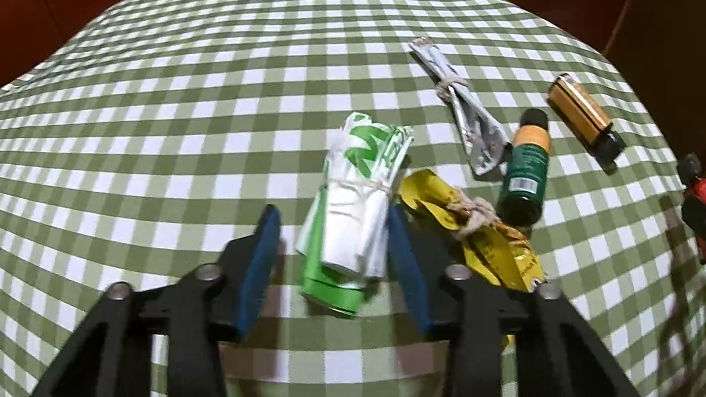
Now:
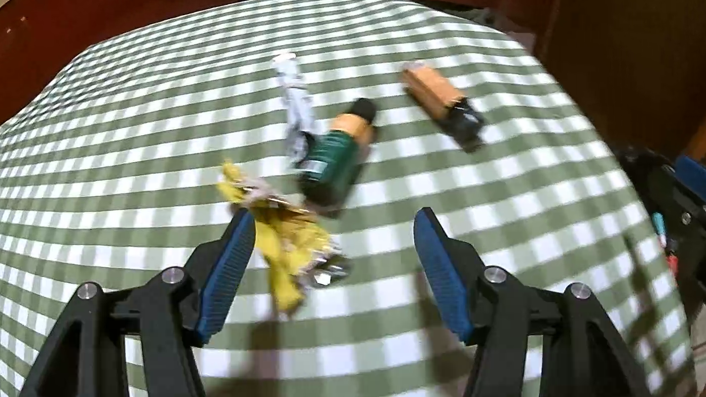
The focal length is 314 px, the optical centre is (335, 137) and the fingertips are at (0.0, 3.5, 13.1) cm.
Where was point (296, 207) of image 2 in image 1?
[511, 230]
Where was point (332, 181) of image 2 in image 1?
[541, 199]
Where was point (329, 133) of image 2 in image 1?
[522, 146]
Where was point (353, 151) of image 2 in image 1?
[545, 169]
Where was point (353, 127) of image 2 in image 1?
[545, 142]
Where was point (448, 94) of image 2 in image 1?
[602, 115]
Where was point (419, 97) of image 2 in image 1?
[568, 112]
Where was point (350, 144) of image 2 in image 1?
[546, 161]
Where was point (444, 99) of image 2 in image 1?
[601, 120]
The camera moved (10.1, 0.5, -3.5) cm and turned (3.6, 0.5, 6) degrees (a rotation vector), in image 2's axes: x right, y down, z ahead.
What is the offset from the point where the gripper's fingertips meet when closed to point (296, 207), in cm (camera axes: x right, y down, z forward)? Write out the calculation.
In image 1: (511, 230)
Lens distortion: too large to triangulate
Depth: about 15.0 cm
Right of the camera = (x - centre x) * depth / focal length = (296 - 335) * 15.0 / 314 = -1.9 cm
Down from the camera = (y - centre y) * depth / focal length = (207 - 137) * 15.0 / 314 = 3.3 cm
Offset = (right, down, depth) - fingertips = (-1.9, 3.3, 15.0) - (0.0, 3.5, 13.1) = (-1.9, -0.2, 1.9) cm
Between the fingers? no
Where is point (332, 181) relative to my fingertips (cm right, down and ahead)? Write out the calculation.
In image 1: (541, 199)
Lens distortion: too large to triangulate
Depth: about 15.6 cm
Right of the camera = (x - centre x) * depth / focal length = (332 - 335) * 15.6 / 314 = -0.1 cm
Down from the camera = (y - centre y) * depth / focal length = (181 - 137) * 15.6 / 314 = 2.2 cm
Offset = (right, down, depth) - fingertips = (-0.1, 2.2, 15.6) - (0.0, 3.5, 13.1) = (-0.1, -1.3, 2.5) cm
Between the fingers? no
